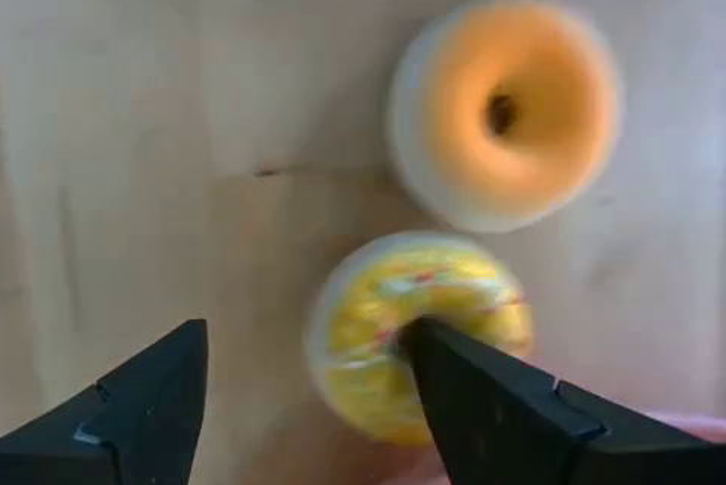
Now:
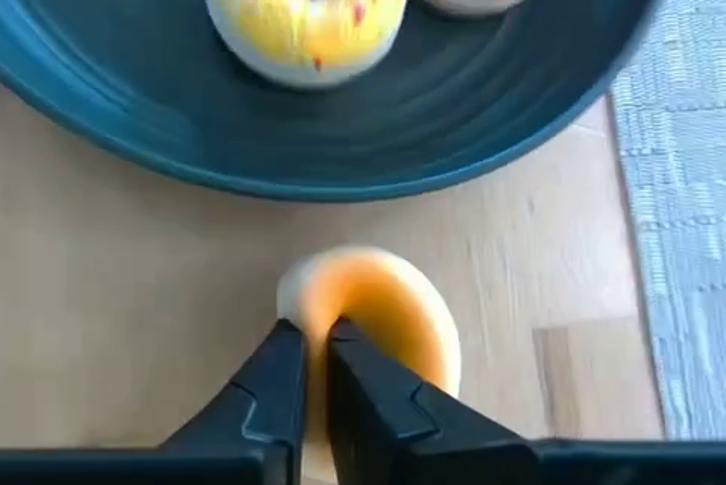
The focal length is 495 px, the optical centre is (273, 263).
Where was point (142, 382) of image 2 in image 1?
[317, 110]
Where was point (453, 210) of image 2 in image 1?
out of view
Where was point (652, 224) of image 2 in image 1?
out of view
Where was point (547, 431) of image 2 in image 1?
out of view
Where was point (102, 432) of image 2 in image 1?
[277, 160]
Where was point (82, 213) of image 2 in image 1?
out of view
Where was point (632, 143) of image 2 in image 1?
out of view
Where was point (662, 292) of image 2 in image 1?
out of view
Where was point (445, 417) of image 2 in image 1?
on the gripper
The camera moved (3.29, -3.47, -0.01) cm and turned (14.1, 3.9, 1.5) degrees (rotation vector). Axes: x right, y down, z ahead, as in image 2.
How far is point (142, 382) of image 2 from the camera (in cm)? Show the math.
In image 1: (317, 110)
Lens distortion: small
With the camera's turn undone = (317, 110) rotated by (-14.1, -3.9, -1.5) degrees = (280, 236)
Parallax in y = 236 - 382 = -146 px
Pixels from centre = 236 - 263 = -27 px
Depth = (focal length · move down - pixels from centre · move ahead) / parallax = (495 · (-3.47) - (-27) · (-0.01)) / (-146) = (-1717.65 - 0.27) / (-146) = -1717.92 / (-146) = 11.8 cm
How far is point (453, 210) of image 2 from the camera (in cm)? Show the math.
In image 1: out of view, so can't triangulate
Estimated depth ≈ 13.3 cm
